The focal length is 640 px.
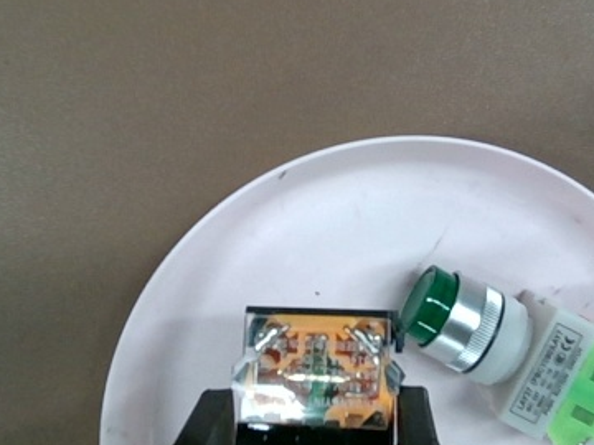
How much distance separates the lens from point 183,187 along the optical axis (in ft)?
0.670

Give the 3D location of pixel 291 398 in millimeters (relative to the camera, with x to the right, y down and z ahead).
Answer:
(-1, 39, 145)

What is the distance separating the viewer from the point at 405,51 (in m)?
0.198

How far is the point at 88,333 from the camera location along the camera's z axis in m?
0.209

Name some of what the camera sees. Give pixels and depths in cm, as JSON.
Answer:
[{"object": "plate", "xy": [302, 226], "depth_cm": 20.0}]

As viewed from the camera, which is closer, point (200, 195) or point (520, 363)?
point (520, 363)

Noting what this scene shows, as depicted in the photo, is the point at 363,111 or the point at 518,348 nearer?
the point at 518,348

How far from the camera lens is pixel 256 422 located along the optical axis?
0.144 metres

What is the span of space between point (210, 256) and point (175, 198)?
0.022 metres

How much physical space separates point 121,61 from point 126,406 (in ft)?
0.346

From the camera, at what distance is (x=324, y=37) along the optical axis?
0.199 metres

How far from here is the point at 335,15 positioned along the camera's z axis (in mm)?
198

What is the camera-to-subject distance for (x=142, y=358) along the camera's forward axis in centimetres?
20.0

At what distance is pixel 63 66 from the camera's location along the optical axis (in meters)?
0.202

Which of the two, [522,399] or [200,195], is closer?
[522,399]

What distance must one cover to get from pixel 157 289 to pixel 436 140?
0.095 meters

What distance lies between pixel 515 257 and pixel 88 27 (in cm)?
15.2

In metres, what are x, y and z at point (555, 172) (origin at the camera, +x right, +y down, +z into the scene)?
(0.077, -0.015, 0.184)
